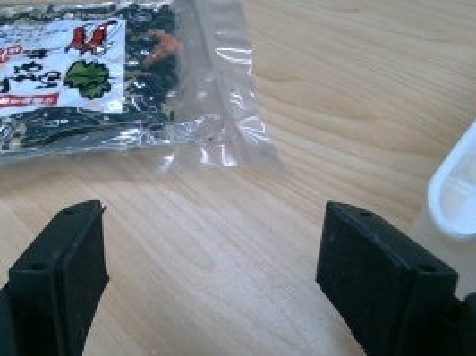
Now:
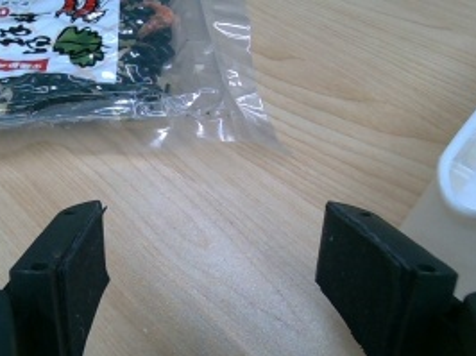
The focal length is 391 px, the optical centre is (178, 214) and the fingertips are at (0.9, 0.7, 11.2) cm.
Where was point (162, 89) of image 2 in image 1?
[167, 116]
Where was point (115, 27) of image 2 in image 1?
[121, 59]
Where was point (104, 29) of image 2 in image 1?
[111, 61]
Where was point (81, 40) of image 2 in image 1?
[89, 73]
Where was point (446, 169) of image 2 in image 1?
[437, 191]
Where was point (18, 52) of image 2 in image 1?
[31, 88]
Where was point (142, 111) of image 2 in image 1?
[147, 140]
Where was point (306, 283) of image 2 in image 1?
[309, 301]
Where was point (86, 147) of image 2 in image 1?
[97, 176]
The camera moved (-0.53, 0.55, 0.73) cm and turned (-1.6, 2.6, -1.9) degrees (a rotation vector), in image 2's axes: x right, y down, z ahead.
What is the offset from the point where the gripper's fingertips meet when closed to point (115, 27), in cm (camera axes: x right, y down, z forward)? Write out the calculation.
Match in image 1: (121, 59)
Lens distortion: small
With the camera's turn undone = (121, 59) rotated by (1.6, -2.6, 1.9) degrees = (107, 43)
Shift in y = 43 − 27 = 16 px
Pixels from centre = 43 − 214 = -171 px
Depth = (focal length × move down − pixels from centre × move ahead) ÷ shift = (391 × 0.55 − (-171) × 0.73) ÷ 16 = (215.05 − (-124.83)) ÷ 16 = 339.88 ÷ 16 = 21.2 cm
Right of the camera = (x − centre x) × depth ÷ focal length = (115 − 178) × 21.2 ÷ 391 = -3.4 cm
Down from the camera = (y − centre y) × depth ÷ focal length = (27 − 214) × 21.2 ÷ 391 = -10.1 cm
From the fingertips = (right, down, depth) − fingertips = (-3.4, -10.1, 21.2) − (0.9, 0.7, 11.2) = (-4.3, -10.8, 10.0) cm
Is that point where the fingertips would close? no
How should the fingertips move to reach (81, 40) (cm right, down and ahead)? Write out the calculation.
Match in image 1: (89, 73)
Lens distortion: small
With the camera's turn undone = (89, 73) rotated by (1.6, -2.6, 1.9) degrees = (74, 56)
Shift in y = 56 − 40 = 16 px
Pixels from centre = 56 − 214 = -158 px
Depth = (focal length × move down − pixels from centre × move ahead) ÷ shift = (391 × 0.55 − (-158) × 0.73) ÷ 16 = (215.05 − (-115.34)) ÷ 16 = 330.39 ÷ 16 = 20.6 cm
Right of the camera = (x − centre x) × depth ÷ focal length = (81 − 178) × 20.6 ÷ 391 = -5.1 cm
Down from the camera = (y − centre y) × depth ÷ focal length = (40 − 214) × 20.6 ÷ 391 = -9.2 cm
From the fingertips = (right, down, depth) − fingertips = (-5.1, -9.2, 20.6) − (0.9, 0.7, 11.2) = (-6.0, -9.9, 9.4) cm
Is that point where the fingertips would close? no
